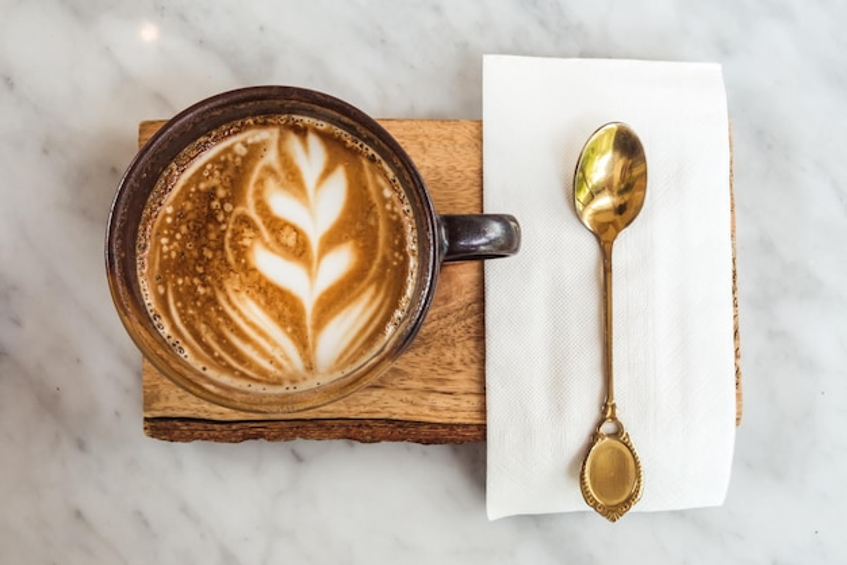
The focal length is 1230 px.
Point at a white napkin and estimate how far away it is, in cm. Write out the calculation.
Position in the image: (646, 283)
Edge pixels: (605, 60), (633, 511)
Span in pixels = √((633 - 605)² + (511 - 60)²) = 452 px
True span ≈ 15.7 cm
Depth = focal length × true span / span in pixels = 1230 × 15.7 / 452 = 42.7 cm
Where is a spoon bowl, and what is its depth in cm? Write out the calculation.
Position in the image: (610, 180)
Edge pixels: (602, 240), (619, 123)
Span in pixels = √((619 - 602)² + (240 - 123)²) = 118 px
True span ≈ 4.1 cm
Depth = focal length × true span / span in pixels = 1230 × 4.1 / 118 = 42.7 cm
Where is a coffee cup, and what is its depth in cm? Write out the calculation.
Position in the image: (280, 249)
Edge pixels: (106, 258), (516, 237)
Span in pixels = √((516 - 106)² + (258 - 237)²) = 411 px
True span ≈ 13.2 cm
Depth = focal length × true span / span in pixels = 1230 × 13.2 / 411 = 39.5 cm
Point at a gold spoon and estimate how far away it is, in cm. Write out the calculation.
Position in the image: (609, 218)
Edge pixels: (609, 123), (609, 519)
Span in pixels = 519 - 123 = 396 px
True span ≈ 13.7 cm
Depth = focal length × true span / span in pixels = 1230 × 13.7 / 396 = 42.6 cm
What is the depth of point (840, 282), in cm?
47.0
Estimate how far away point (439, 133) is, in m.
0.42
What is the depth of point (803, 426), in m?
0.47
